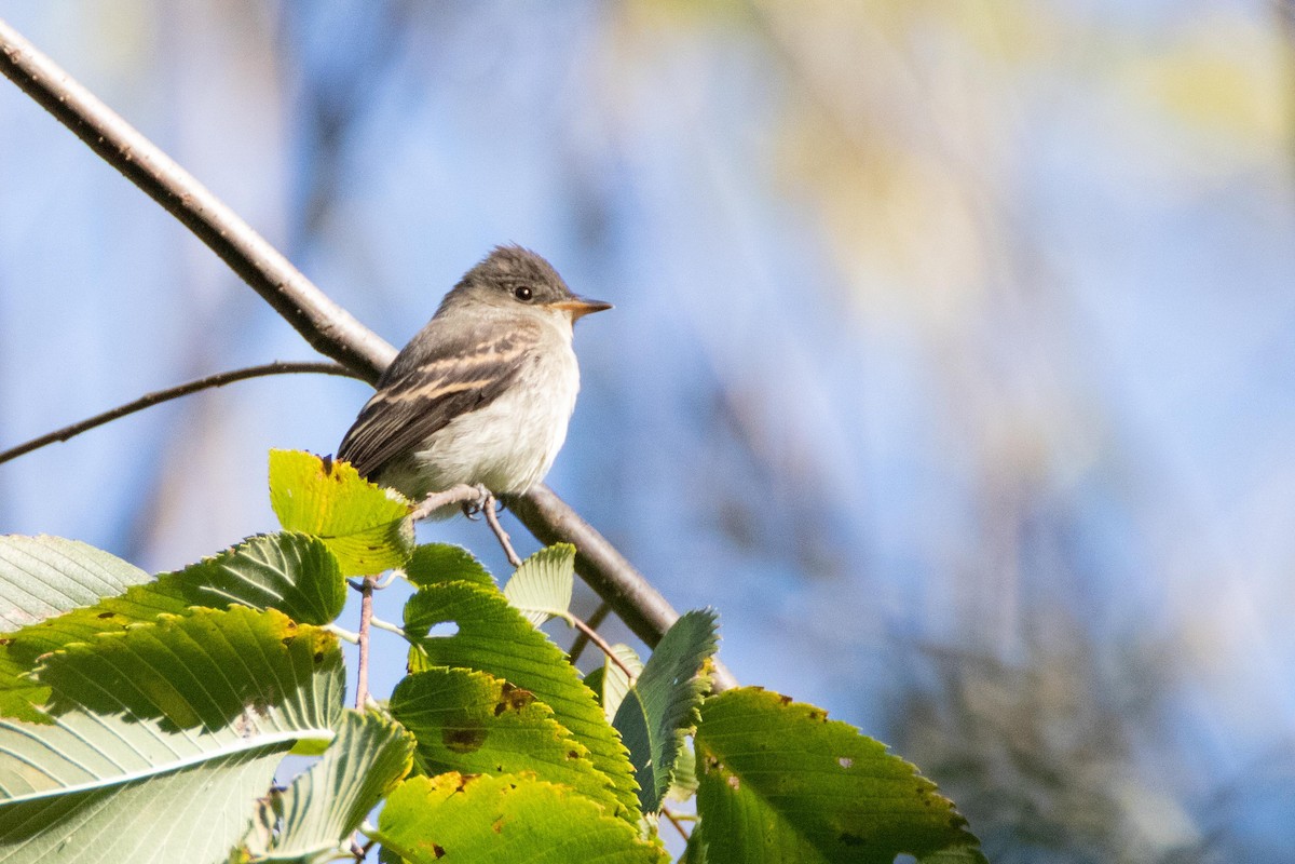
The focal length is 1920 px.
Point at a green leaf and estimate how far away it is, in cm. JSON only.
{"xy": [516, 664], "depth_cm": 54.5}
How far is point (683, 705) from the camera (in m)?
0.542
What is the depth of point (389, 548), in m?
0.556
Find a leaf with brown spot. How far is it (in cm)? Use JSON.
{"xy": [492, 732], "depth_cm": 53.3}
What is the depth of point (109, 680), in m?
0.511
